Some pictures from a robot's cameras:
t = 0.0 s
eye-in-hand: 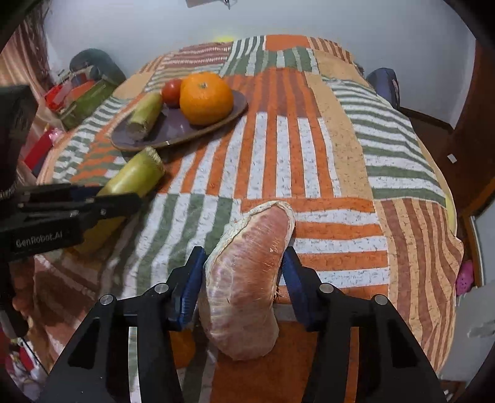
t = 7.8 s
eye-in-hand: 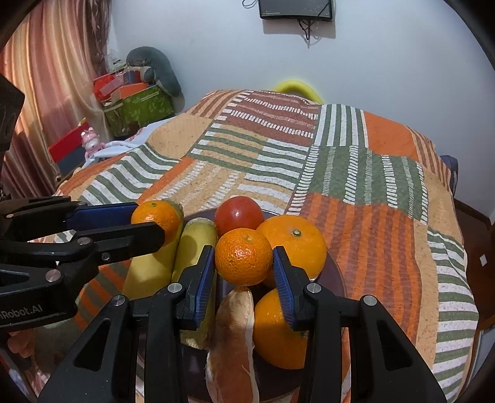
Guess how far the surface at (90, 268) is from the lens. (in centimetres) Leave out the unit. 6.0
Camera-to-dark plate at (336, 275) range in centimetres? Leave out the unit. 15.0
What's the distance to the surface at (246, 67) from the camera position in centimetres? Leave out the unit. 98.4
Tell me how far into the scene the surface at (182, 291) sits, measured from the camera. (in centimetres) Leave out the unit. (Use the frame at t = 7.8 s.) 7.5
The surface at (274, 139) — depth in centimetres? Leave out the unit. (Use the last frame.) 33.5
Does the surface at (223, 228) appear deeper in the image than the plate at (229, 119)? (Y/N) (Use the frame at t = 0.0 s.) N
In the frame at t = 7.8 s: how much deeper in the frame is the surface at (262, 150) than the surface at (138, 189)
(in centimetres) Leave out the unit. 4.9
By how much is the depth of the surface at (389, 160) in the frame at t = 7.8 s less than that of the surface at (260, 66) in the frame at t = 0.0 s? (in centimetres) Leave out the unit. 7.1
